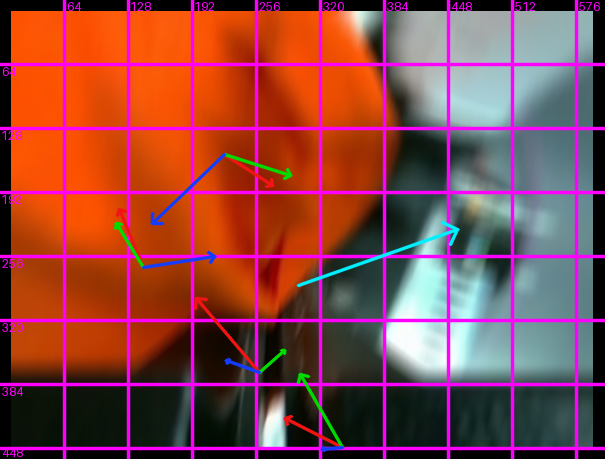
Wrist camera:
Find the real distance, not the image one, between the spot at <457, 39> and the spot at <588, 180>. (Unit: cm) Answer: 24.4 centimeters.
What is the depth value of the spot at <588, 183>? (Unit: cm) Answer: 47.1 centimeters.
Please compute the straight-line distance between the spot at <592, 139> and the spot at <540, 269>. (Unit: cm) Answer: 12.0 centimeters.
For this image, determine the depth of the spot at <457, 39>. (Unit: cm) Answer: 28.0 centimeters.
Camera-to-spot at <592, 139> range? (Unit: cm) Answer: 48.6 centimeters.
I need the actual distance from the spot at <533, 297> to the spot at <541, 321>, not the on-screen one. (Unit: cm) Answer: 1.7 centimeters.
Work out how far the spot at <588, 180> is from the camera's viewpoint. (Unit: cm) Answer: 47.2 centimeters.
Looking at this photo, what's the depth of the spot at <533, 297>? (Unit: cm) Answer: 43.4 centimeters.
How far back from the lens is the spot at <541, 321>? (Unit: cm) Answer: 42.9 centimeters.
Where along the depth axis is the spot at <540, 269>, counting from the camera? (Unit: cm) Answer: 44.2 centimeters.
